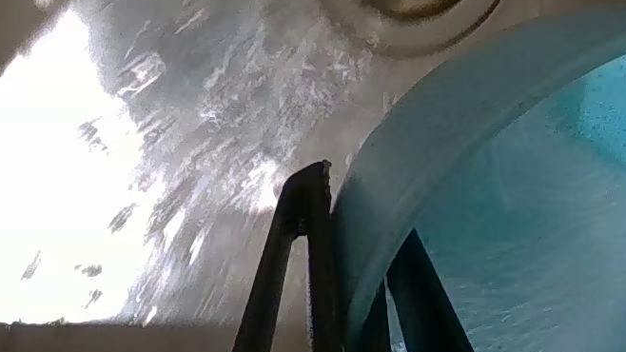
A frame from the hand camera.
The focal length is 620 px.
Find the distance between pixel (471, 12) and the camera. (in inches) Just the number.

12.9

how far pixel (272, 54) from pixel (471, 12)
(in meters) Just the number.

0.107

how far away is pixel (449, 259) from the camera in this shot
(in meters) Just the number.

0.161

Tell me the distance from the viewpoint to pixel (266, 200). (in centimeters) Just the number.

32.2

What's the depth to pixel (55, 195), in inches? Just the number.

11.6

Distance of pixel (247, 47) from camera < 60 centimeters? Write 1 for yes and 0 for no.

1

